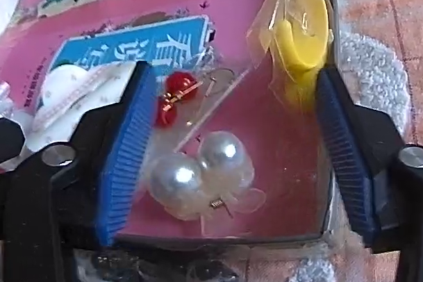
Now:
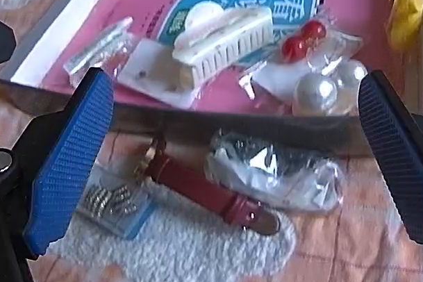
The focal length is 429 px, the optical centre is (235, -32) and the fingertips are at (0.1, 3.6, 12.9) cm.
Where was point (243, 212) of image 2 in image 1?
out of view
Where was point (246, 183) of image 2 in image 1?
out of view
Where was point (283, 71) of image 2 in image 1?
[156, 140]
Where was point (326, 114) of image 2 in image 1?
[185, 210]
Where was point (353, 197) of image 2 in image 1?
out of view
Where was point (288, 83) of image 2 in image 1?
[149, 165]
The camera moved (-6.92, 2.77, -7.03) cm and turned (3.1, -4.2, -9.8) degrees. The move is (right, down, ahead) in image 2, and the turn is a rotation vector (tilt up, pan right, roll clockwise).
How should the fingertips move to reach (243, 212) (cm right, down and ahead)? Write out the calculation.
Same point in image 1: out of view, so can't triangulate
Depth by eye: about 18.9 cm
Right of the camera: about 0.4 cm
Down from the camera: about 12.2 cm
From the fingertips = (right, down, depth) - fingertips = (0.4, 12.2, 18.9) - (0.1, 3.6, 12.9) = (0.3, 8.6, 6.0) cm
Between the fingers? no
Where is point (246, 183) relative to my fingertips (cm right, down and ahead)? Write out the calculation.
Same point in image 1: out of view, so can't triangulate
Depth by eye: about 19.8 cm
Right of the camera: about 0.5 cm
Down from the camera: about 10.9 cm
From the fingertips = (right, down, depth) - fingertips = (0.5, 10.9, 19.8) - (0.1, 3.6, 12.9) = (0.4, 7.3, 6.9) cm
Between the fingers? no
